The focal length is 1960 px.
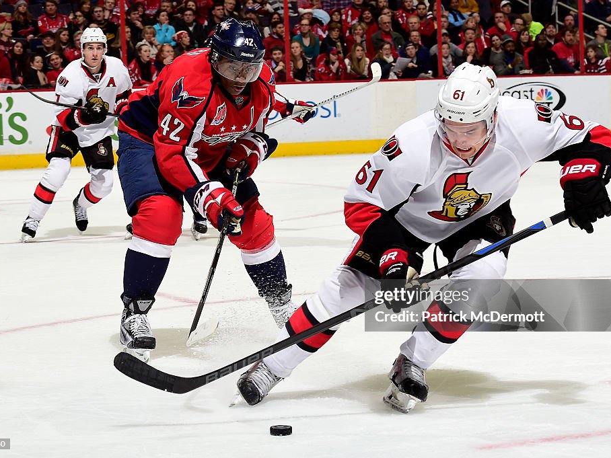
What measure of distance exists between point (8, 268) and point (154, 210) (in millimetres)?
3516

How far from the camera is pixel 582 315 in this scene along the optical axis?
21.5 ft

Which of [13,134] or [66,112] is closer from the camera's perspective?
[66,112]

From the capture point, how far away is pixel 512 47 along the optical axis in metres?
21.4

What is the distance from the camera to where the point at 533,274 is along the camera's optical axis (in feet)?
26.7

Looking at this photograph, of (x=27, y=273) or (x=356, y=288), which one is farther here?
(x=27, y=273)

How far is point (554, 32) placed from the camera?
860 inches

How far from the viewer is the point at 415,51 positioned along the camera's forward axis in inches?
817

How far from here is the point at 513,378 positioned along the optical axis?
209 inches

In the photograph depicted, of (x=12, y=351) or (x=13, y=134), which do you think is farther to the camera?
(x=13, y=134)

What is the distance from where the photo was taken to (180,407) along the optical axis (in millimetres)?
4948

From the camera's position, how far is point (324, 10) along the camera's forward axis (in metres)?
21.3

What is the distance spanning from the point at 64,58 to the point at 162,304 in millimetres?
11763

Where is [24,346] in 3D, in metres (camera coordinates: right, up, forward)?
(-0.91, -0.38, 6.35)

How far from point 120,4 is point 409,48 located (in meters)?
3.30

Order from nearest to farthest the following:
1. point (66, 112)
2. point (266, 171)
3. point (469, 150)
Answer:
point (469, 150)
point (66, 112)
point (266, 171)

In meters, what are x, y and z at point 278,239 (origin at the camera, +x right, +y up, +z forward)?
(-0.14, -0.06, 10.67)

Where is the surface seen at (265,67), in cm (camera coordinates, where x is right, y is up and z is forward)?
(-14, 55, 672)

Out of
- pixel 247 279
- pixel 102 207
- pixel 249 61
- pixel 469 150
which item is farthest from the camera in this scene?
pixel 102 207

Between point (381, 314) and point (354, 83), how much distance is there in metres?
14.3

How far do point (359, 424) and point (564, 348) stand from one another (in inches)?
55.5

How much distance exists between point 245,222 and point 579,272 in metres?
2.08

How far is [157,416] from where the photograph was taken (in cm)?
480
